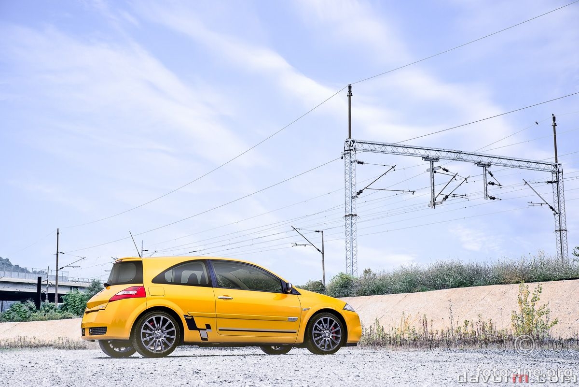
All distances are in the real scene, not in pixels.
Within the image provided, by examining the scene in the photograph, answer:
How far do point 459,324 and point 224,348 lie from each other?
7.08m

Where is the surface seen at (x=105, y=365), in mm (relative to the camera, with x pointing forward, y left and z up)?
(7574, 2402, -2248)

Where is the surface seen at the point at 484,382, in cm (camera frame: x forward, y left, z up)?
(641, -216, -209)

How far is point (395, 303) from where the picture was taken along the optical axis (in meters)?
19.5

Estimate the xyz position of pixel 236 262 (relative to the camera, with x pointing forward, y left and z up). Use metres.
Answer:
(9.62, 0.88, -1.14)

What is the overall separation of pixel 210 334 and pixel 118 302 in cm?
148

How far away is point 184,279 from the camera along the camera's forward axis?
9.25 m

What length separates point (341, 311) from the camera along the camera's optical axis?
9.95 metres

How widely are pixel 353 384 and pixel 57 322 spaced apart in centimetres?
2578

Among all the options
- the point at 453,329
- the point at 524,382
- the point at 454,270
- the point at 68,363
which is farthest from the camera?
the point at 454,270

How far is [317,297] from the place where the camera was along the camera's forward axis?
32.3 feet

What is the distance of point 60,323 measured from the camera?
28.2 meters

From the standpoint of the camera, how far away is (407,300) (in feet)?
63.1

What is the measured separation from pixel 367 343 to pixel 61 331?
18306mm

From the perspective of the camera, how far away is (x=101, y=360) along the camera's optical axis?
8.68 meters

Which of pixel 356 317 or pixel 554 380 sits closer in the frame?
pixel 554 380

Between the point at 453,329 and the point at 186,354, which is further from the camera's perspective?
the point at 453,329

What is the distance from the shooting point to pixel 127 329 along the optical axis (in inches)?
338

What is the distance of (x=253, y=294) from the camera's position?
30.7ft

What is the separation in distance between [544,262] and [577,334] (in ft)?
19.0

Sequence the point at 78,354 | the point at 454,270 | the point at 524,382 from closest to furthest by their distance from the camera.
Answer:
the point at 524,382 → the point at 78,354 → the point at 454,270

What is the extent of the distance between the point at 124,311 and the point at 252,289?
6.66 ft

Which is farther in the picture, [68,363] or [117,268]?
[117,268]
